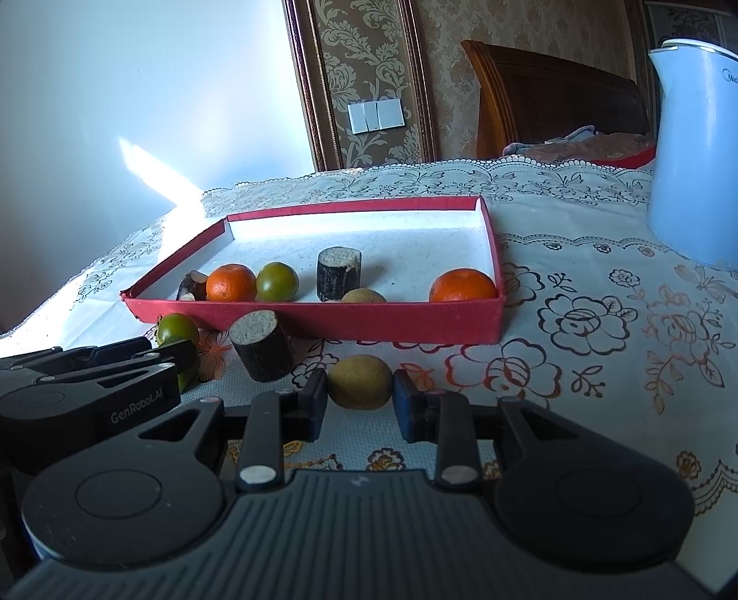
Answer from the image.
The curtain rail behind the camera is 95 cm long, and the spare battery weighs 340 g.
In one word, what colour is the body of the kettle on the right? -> Blue
How far is point (211, 214) to the yellow fruit at (360, 381)? Use centimetres. Format: JSON -> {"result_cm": 55.9}
How much more distant than the yellow fruit at (360, 381) is the red tray at (322, 320)? Use centimetres. Format: JSON -> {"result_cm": 8.3}
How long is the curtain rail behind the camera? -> The curtain rail is 95 cm long.
Quick one: depth of point (583, 95)? Use centimetres. Format: JSON -> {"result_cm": 120.9}
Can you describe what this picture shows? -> A black gripper holds a small brown item in front of a shallow red tray with fruit and dark cut pieces in it, on a flower-patterned cloth, with another gripper at the left and a kettle at the right.
How much distance separates the camera from point (341, 496)? Use centimetres. Format: JSON -> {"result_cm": 5.1}
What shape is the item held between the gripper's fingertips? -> Round, slightly oval
